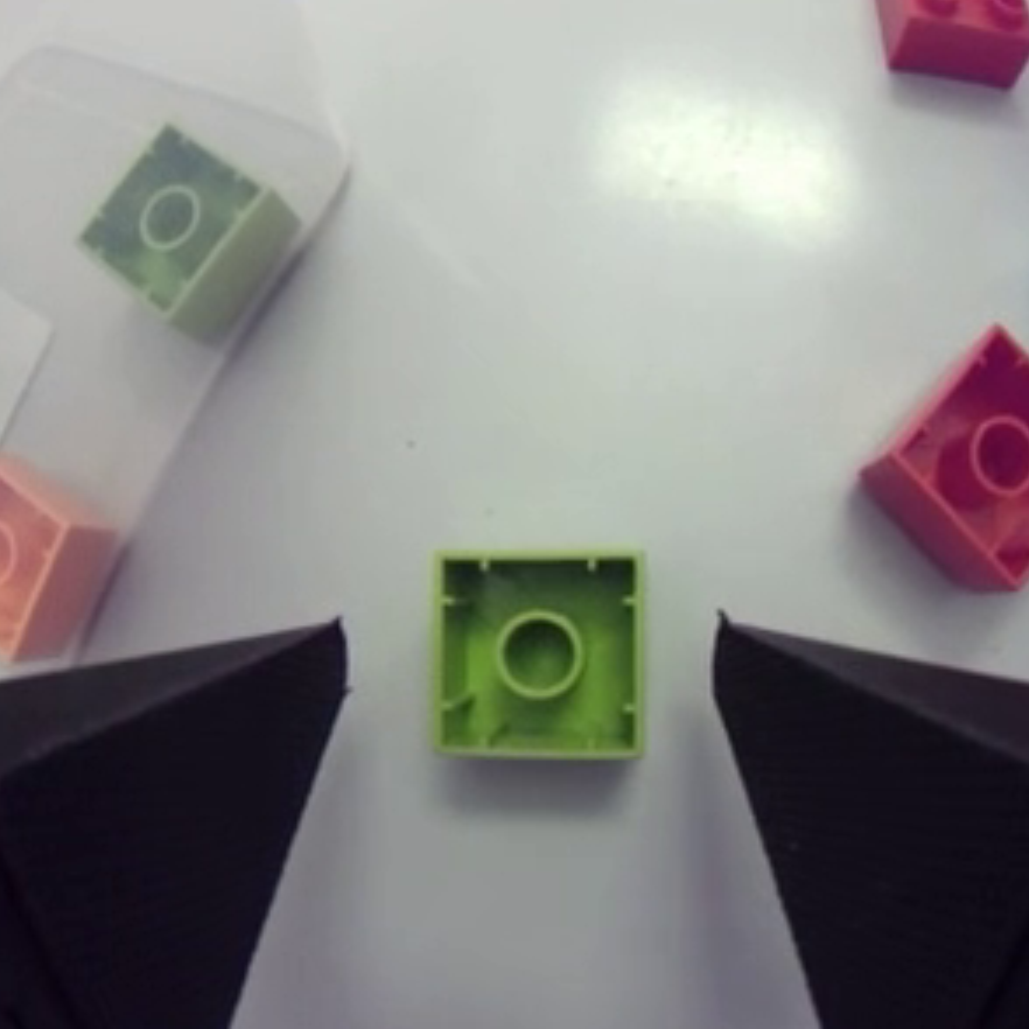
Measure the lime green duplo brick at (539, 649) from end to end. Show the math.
Actual size ≈ 3.1 cm
Edges: (539, 554), (539, 754)
Size in pixels = 754 - 554 = 200 px
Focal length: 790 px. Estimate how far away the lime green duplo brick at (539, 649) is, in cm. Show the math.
Depth = focal length * actual size / size in pixels = 790 * 3.1 / 200 = 12.2 cm
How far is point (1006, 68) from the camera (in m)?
0.14
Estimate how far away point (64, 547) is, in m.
0.13
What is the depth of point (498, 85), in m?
0.16
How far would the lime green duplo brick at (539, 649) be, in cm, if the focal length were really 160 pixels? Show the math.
Depth = focal length * actual size / size in pixels = 160 * 3.1 / 200 = 2.5 cm
